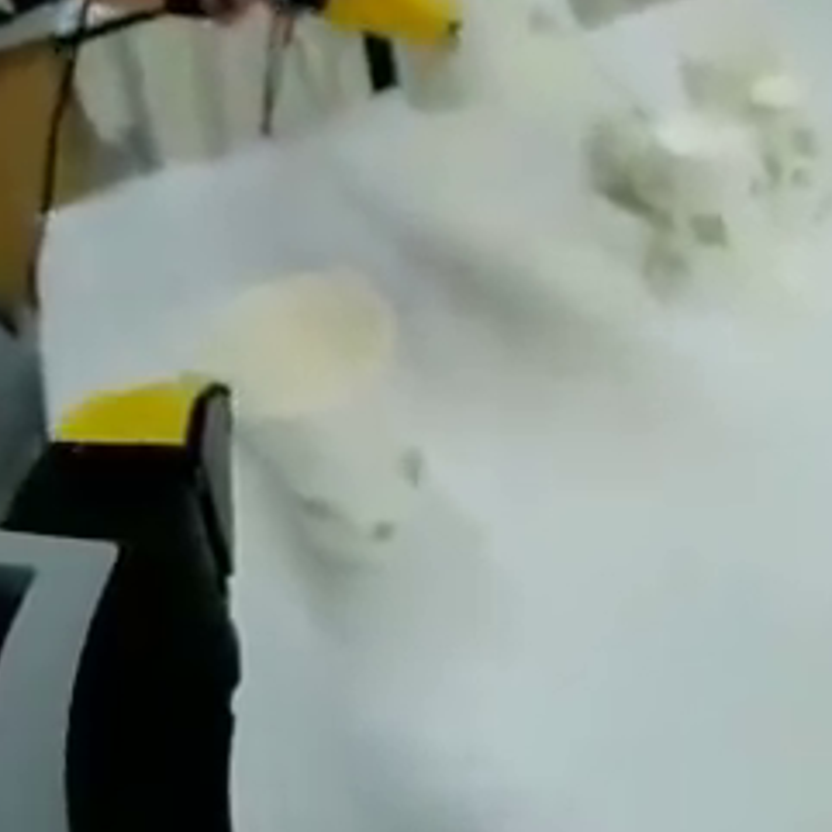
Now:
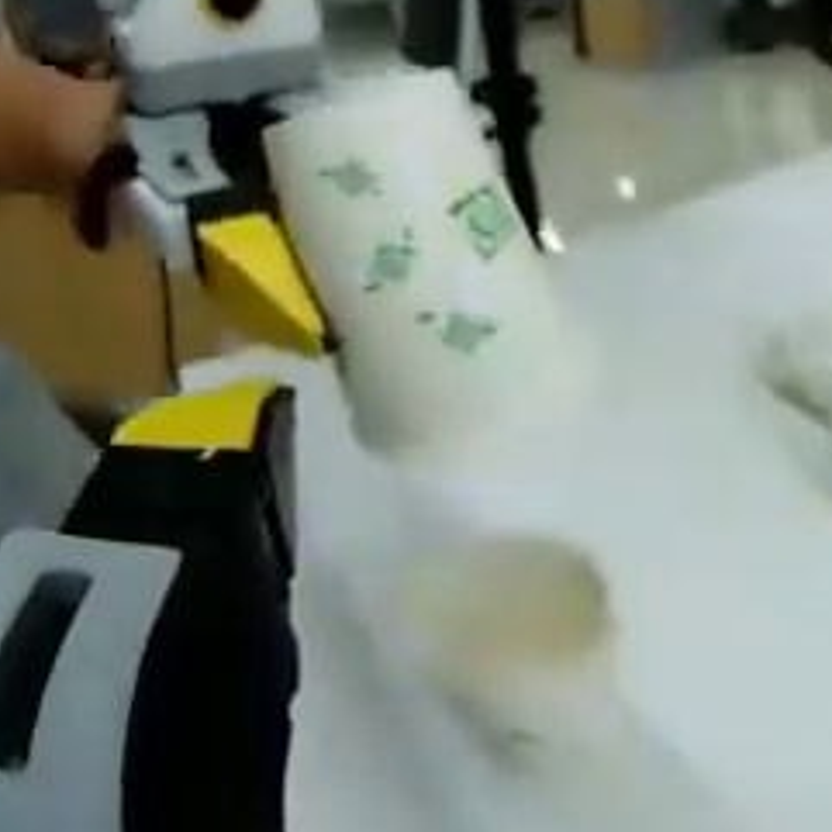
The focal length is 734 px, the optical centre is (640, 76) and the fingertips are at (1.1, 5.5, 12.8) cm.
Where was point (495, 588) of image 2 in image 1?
[297, 331]
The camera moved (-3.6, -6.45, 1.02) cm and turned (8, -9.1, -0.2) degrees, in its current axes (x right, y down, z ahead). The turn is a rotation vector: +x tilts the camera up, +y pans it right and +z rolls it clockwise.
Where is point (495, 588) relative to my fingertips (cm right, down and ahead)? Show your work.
Match in image 1: (297, 331)
Lens distortion: too large to triangulate
Depth ≈ 20.6 cm
Right of the camera ≈ -5.0 cm
Down from the camera ≈ 17.8 cm
From the fingertips = (right, down, depth) − fingertips = (-5.0, 17.8, 20.6) − (1.1, 5.5, 12.8) = (-6.1, 12.3, 7.8) cm
Between the fingers? no
